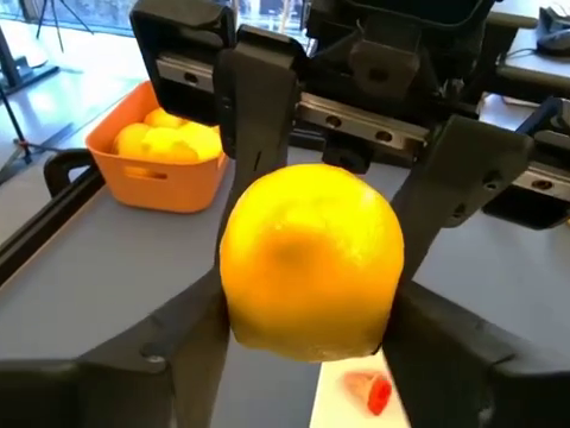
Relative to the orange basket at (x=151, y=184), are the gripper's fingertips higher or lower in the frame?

lower

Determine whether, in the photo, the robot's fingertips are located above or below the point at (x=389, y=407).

above

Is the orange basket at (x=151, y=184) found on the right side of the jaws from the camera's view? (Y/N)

N

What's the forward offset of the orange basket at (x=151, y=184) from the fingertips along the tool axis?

30.6 cm

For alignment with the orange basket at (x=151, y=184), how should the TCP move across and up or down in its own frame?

14.2 cm to the left / 5.2 cm down

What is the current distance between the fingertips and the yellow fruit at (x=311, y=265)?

2.9 cm

